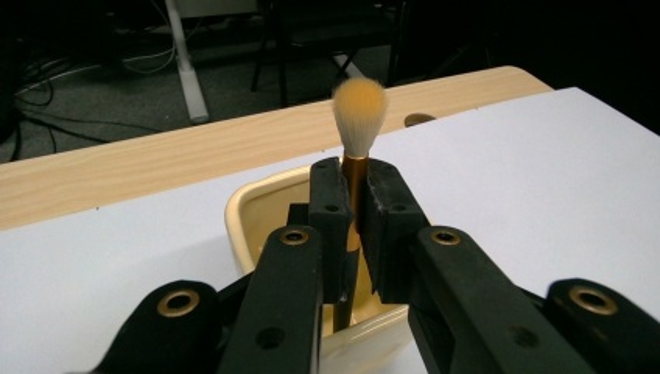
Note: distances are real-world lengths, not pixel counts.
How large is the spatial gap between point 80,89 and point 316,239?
176.8cm

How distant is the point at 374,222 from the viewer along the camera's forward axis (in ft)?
0.295

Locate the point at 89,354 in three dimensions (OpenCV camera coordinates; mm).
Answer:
(-141, 98, 196)

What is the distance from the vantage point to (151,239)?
0.252 m

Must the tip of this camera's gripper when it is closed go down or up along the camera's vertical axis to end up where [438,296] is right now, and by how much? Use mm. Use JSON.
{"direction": "down", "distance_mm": 19}

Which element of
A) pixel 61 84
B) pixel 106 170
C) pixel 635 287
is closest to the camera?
pixel 635 287

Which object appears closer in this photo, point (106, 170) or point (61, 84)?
point (106, 170)

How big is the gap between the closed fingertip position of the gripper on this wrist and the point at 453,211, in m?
0.210

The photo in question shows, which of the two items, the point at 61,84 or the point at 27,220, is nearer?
the point at 27,220

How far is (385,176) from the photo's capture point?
10.0cm

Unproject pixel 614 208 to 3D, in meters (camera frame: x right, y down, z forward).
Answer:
(0.270, 0.020, 0.318)

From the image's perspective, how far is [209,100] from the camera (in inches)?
56.27

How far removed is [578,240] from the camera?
0.945 feet

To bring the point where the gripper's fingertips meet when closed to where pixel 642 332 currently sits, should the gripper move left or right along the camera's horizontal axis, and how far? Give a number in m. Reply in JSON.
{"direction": "right", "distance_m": 0.038}

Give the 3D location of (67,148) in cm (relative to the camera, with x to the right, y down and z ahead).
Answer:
(-93.9, -13.8, 120.0)

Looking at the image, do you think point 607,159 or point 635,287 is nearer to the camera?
point 635,287

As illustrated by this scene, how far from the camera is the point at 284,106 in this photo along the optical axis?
3.749 feet

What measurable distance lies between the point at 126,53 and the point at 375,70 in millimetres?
1217

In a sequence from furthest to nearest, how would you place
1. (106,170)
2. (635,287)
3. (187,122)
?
(187,122)
(106,170)
(635,287)

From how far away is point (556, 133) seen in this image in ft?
1.270

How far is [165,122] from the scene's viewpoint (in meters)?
1.330

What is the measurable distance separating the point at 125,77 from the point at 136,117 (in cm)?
31.3

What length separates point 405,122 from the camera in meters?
0.410

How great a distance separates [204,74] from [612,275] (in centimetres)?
162.9

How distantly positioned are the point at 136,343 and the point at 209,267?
0.661 ft

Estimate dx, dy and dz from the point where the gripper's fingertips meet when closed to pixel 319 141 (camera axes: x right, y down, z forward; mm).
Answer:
(-21, -52, 259)

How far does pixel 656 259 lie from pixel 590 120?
0.198 m
